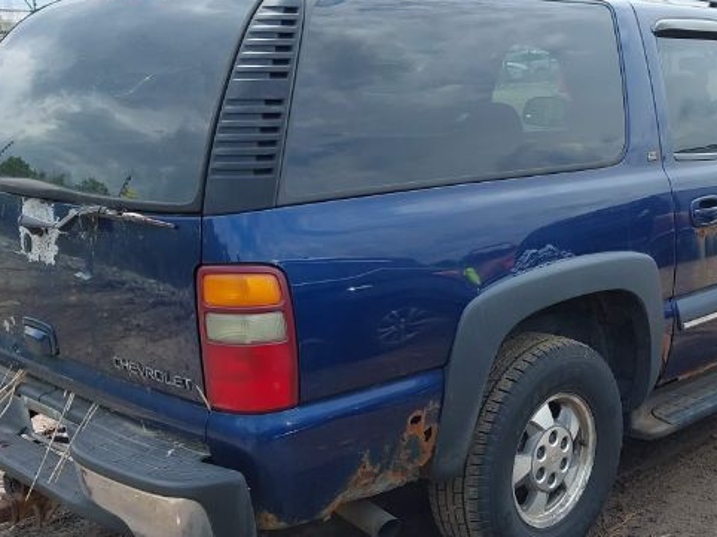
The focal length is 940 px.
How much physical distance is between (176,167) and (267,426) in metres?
0.71

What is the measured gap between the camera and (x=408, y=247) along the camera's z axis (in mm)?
2548

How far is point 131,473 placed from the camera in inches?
97.1

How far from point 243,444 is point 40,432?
997mm

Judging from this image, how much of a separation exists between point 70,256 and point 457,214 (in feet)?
3.60

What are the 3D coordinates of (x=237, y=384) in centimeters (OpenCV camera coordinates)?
(-30, 29, 240)

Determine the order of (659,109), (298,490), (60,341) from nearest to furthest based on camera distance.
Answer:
(298,490) < (60,341) < (659,109)

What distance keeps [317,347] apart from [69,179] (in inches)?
36.8

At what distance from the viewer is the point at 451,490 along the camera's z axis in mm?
2873

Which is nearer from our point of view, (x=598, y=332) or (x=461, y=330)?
(x=461, y=330)

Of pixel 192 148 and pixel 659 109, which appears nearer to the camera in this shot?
pixel 192 148

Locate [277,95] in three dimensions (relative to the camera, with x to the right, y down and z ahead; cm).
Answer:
(-20, -44, 245)

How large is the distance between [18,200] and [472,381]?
1462 mm

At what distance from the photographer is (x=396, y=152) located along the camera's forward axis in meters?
2.65

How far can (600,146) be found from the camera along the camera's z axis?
3230 millimetres

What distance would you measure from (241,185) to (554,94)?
4.29 feet

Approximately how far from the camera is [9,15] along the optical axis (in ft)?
62.1

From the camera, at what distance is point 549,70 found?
126 inches

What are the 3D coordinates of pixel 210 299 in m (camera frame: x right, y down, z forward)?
(-0.36, 0.08, 2.39)

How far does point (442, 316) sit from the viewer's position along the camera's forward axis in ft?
8.60

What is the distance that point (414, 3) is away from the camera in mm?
2802

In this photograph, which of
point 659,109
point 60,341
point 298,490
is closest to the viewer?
point 298,490

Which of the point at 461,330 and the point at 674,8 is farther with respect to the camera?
the point at 674,8
